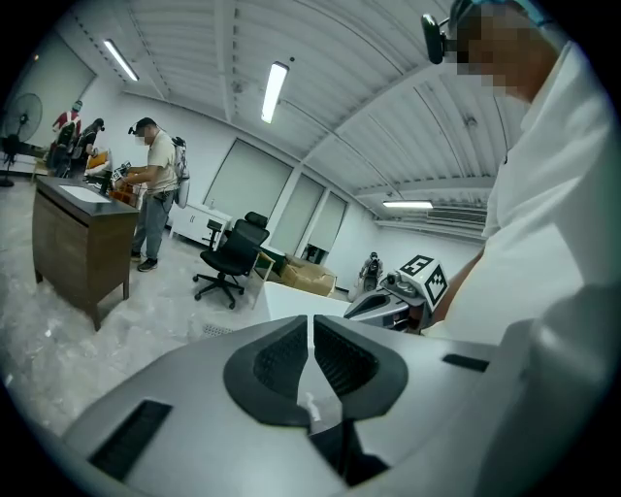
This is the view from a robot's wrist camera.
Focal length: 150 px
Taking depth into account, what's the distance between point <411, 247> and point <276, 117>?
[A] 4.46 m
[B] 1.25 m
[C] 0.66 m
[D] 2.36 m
A
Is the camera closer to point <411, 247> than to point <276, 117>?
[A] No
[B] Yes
A
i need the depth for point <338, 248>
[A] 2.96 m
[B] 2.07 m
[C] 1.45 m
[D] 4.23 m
D
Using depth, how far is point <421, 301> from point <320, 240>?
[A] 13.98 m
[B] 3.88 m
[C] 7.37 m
B
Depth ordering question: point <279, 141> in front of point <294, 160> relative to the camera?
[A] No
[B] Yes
B
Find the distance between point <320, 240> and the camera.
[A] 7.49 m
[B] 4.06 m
B
